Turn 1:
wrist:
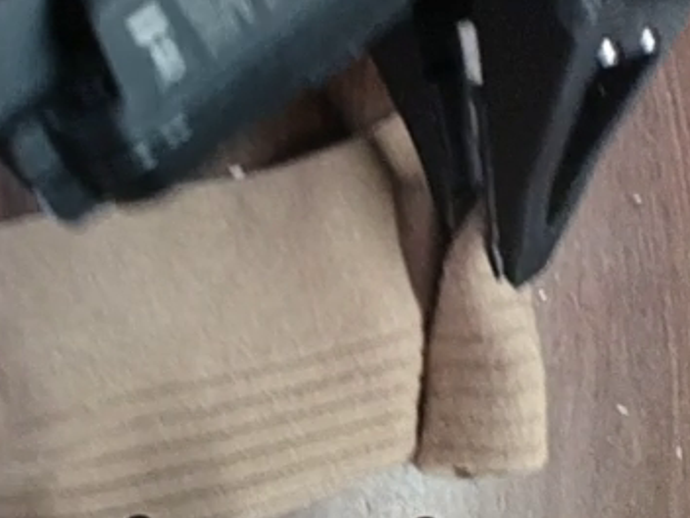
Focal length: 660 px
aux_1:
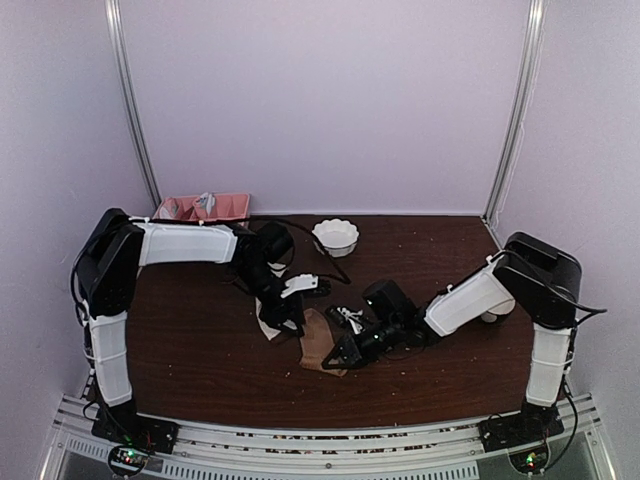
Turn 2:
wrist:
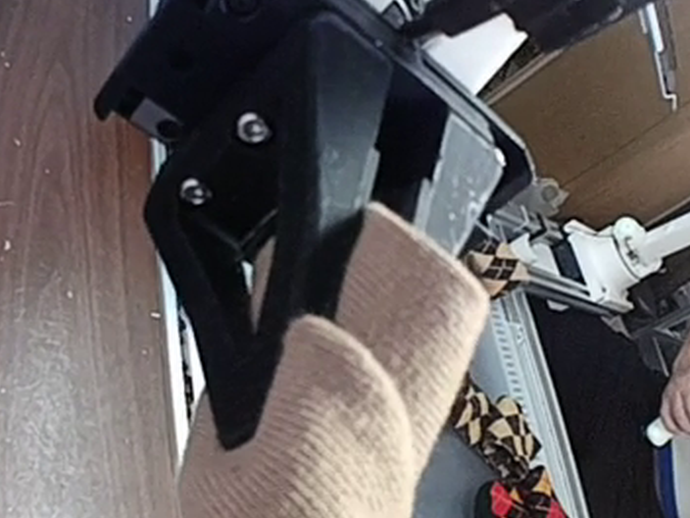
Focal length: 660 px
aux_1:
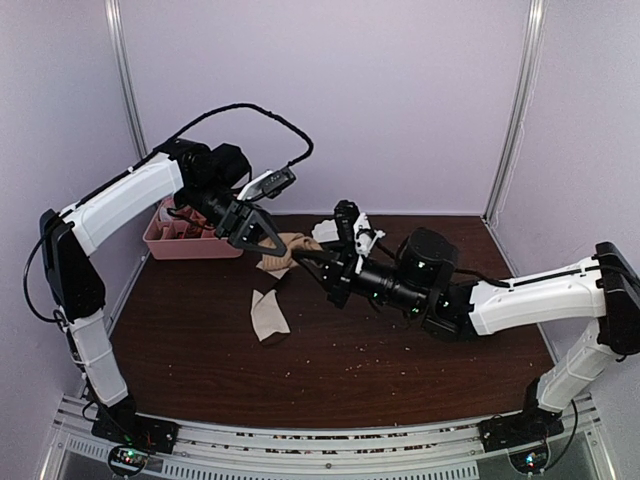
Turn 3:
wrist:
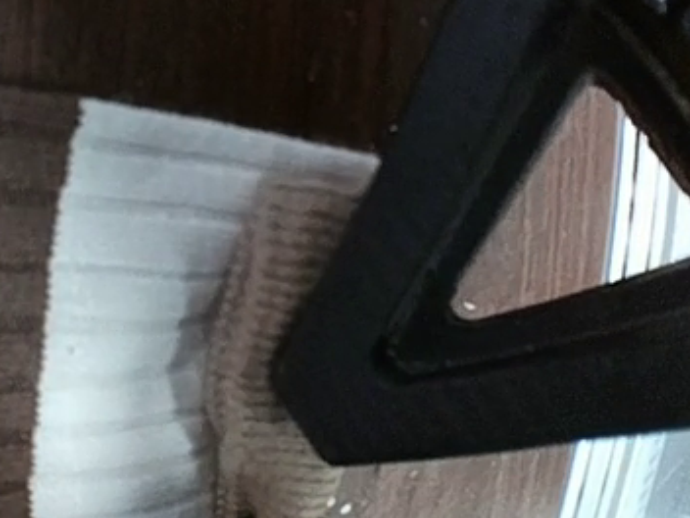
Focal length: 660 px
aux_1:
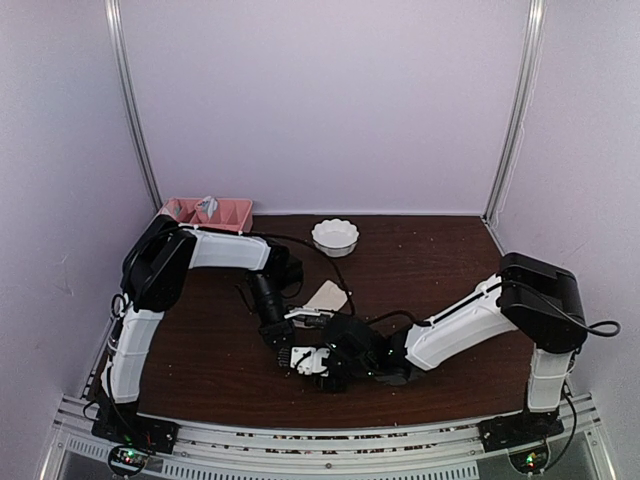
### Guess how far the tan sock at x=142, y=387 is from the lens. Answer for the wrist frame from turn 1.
5.3 inches.

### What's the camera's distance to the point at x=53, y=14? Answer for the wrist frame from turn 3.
2.6 inches.

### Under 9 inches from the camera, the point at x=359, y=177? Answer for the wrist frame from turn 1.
Yes.

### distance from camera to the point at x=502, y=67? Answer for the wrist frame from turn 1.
4.2 inches.

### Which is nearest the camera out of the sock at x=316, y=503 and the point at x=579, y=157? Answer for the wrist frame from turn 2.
The sock at x=316, y=503.

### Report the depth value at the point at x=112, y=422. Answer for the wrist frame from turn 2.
15.9 inches.

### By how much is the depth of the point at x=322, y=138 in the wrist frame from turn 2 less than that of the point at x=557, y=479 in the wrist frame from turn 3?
3.9 inches.

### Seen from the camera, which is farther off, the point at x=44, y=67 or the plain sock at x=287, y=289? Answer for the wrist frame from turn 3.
The plain sock at x=287, y=289.

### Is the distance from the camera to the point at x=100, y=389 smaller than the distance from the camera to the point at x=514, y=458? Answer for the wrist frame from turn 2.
Yes.

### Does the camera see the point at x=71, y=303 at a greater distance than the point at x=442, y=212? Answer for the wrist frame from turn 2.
Yes.

